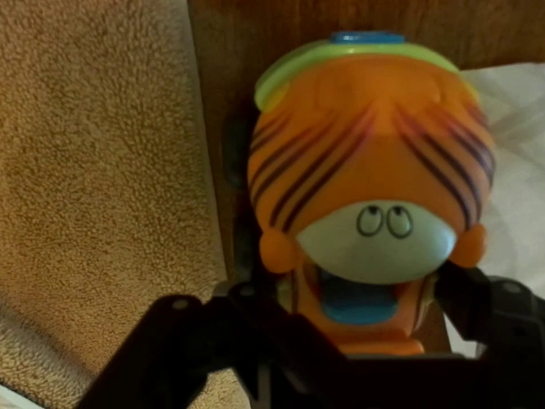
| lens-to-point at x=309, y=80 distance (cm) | 12 |
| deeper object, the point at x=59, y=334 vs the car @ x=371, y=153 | point at x=59, y=334 |
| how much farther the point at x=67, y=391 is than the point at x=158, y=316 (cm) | 10 |
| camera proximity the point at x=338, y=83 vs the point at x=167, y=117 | point at x=338, y=83 |
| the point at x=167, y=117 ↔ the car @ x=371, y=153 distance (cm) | 8 |
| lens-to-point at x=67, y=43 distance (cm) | 15 |
